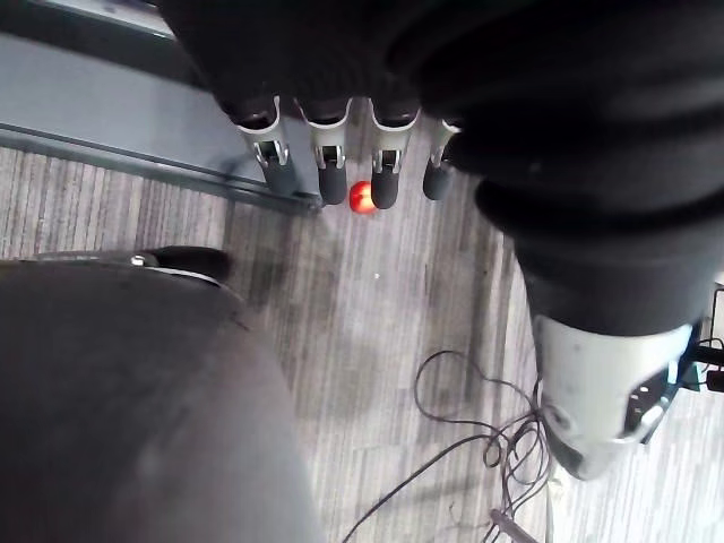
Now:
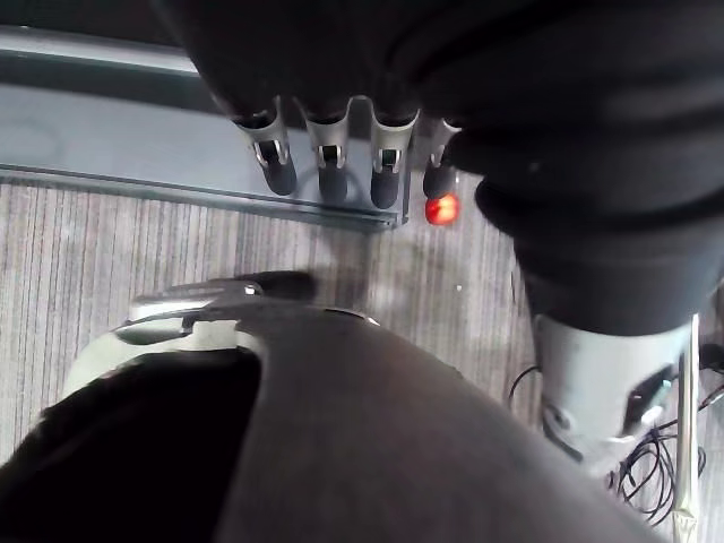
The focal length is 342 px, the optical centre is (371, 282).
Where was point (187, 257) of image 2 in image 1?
[77, 222]
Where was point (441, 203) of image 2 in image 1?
[363, 191]
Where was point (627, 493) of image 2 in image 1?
[512, 467]
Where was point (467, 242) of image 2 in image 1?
[387, 232]
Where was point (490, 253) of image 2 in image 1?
[407, 245]
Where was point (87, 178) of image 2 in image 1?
out of view
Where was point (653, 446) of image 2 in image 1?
[535, 424]
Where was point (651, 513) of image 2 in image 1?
[531, 484]
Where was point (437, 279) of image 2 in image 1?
[356, 267]
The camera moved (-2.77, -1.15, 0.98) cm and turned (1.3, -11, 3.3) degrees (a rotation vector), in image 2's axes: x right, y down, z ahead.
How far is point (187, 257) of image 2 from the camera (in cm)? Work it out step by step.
Same point in image 1: (77, 222)
Lens distortion: small
Without the rotation = (77, 222) rotated by (-1.3, 11, -3.3) degrees = (174, 250)
Shift in x = 174 - 187 = -13 px
Pixels from centre = 174 - 371 = -197 px
Depth = (focal length · move right - pixels from centre · move ahead) / shift = (342 · (-2.77) - (-197) · 0.98) / (-13) = (-947.34 - (-193.06)) / (-13) = -754.28 / (-13) = 58.0 cm
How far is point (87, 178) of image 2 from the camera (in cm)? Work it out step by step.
Same point in image 1: out of view, so can't triangulate
Depth by eye ≈ 46.0 cm
